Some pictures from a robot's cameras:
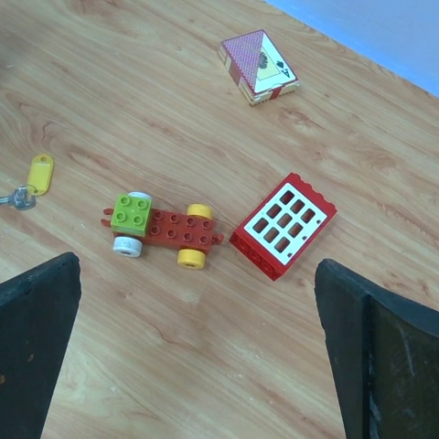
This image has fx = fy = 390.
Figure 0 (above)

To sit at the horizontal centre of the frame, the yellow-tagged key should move right.
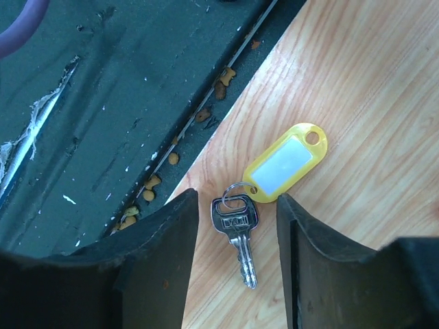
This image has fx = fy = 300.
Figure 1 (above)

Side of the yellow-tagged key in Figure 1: right.
